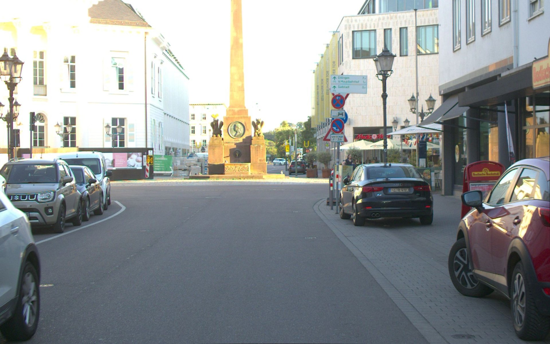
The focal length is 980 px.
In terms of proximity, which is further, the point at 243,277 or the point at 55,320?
the point at 243,277

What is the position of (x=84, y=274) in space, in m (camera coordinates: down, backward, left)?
(1.33, -12.37, 2.38)

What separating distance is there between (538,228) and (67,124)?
223 feet

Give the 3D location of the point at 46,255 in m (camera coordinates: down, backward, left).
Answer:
(0.72, -8.16, 1.88)

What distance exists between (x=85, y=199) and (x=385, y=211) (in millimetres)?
6846

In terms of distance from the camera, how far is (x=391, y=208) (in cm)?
2119

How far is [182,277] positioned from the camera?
12432 millimetres

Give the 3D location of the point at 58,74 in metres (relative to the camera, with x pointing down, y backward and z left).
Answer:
(-7.36, -77.01, 16.81)

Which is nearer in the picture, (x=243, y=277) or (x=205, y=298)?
(x=205, y=298)

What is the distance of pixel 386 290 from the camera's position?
37.4 ft

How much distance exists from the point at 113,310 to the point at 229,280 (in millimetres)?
2647

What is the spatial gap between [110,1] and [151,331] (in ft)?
242

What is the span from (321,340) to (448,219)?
638 inches

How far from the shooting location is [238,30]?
61.6 metres

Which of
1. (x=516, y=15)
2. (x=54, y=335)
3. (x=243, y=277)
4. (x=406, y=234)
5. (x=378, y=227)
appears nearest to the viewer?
(x=54, y=335)

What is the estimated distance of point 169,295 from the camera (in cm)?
1087

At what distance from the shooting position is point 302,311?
976 cm

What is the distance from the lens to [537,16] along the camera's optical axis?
83.1ft

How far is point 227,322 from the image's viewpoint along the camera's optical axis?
908 cm

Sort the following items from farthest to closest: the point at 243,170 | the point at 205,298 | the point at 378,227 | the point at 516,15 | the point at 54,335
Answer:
the point at 243,170 > the point at 516,15 > the point at 378,227 > the point at 205,298 > the point at 54,335

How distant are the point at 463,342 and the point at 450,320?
1097 millimetres

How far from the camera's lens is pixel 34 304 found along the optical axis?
7813mm
